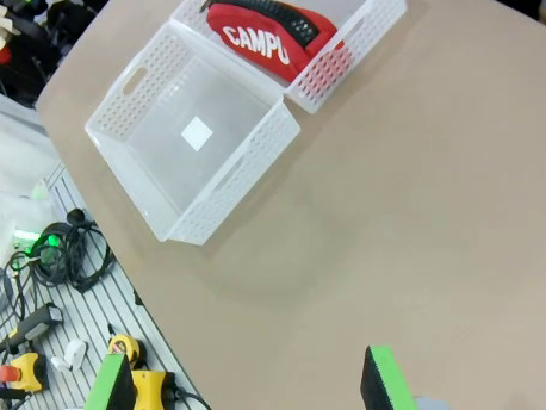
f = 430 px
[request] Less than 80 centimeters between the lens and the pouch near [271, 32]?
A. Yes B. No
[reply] A.
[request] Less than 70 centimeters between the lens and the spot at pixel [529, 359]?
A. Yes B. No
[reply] A.
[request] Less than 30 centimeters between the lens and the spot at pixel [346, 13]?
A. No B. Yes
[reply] A.
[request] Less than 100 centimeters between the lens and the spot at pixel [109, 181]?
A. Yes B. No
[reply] A.
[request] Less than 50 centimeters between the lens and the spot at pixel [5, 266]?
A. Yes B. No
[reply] B.
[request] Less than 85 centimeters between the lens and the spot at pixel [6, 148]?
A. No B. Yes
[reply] A.
